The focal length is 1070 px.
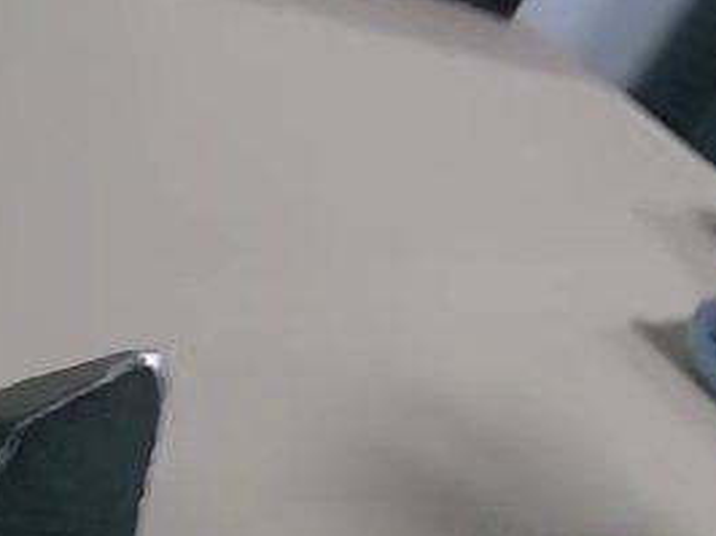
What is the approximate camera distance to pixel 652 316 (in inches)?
17.80

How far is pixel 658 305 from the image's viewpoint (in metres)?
0.467

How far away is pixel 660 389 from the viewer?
38.7 centimetres

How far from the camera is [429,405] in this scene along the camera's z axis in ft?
0.950

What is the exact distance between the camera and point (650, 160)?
2.328ft

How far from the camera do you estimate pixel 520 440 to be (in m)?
0.300

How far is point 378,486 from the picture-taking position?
24.7 cm

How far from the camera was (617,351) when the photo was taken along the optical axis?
0.400m

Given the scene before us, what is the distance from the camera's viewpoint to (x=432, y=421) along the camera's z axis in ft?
0.930
